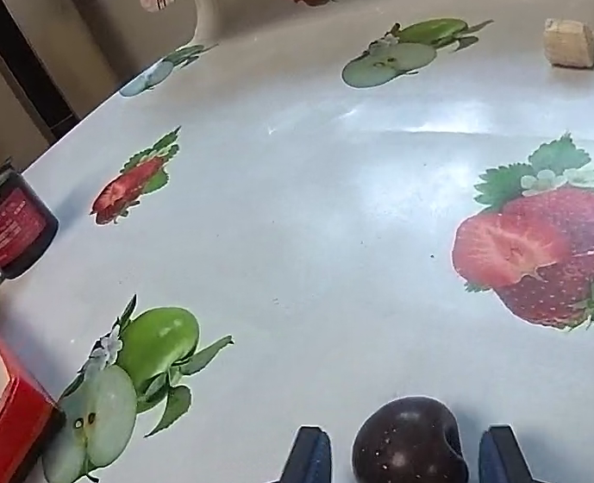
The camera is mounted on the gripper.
Out of point [491, 157] and point [485, 21], which one is the farther away?
A) point [485, 21] B) point [491, 157]
A) point [485, 21]

Report the point-to-point distance between point [59, 32] and point [143, 223].
A) 2762 mm B) 1774 mm
B) 1774 mm

Tell me how far it is between point [169, 259] and point [178, 403].
A) 795 mm B) 380 mm C) 87 mm D) 182 mm
C) 87 mm

